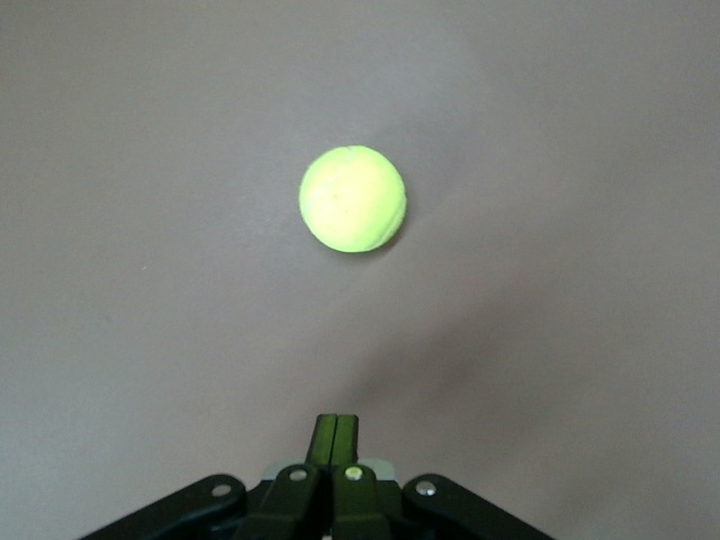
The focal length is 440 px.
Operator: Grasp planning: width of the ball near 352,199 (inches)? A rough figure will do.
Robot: 3
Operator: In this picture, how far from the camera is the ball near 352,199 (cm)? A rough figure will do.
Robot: 26
